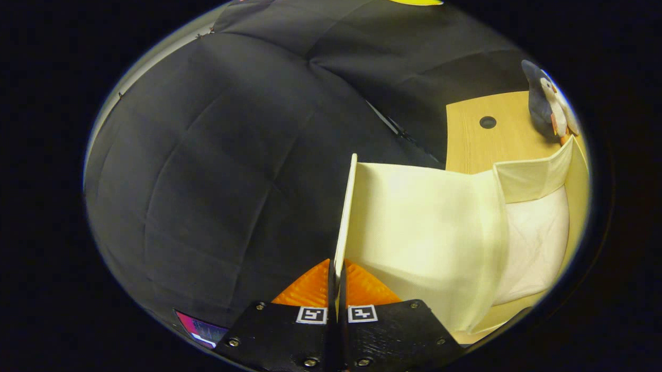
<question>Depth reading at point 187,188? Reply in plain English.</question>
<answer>Approximately 16.6 inches.</answer>
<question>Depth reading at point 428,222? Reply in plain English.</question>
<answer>Approximately 7.5 inches.</answer>
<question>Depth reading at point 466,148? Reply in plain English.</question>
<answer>Approximately 13.7 inches.</answer>
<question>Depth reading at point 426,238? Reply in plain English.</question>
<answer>Approximately 7.1 inches.</answer>
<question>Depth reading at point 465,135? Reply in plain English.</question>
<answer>Approximately 14.2 inches.</answer>
